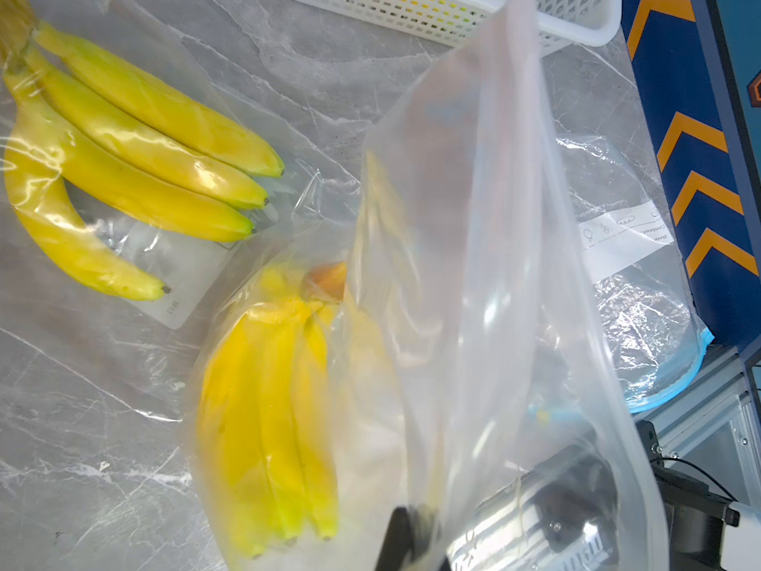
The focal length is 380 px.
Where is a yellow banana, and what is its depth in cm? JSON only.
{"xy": [118, 131], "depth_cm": 28.3}
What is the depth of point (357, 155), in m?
0.379
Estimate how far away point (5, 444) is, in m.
0.278
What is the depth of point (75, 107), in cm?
26.6
